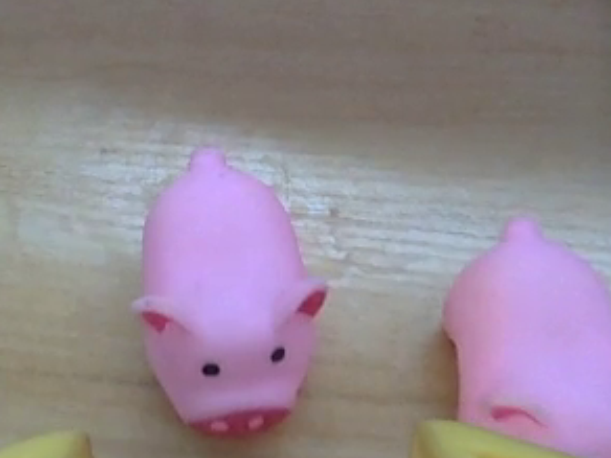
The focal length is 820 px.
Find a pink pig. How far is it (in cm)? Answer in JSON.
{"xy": [229, 306], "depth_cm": 13.4}
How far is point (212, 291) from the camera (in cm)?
13.5
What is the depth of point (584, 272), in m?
0.14
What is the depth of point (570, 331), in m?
0.13
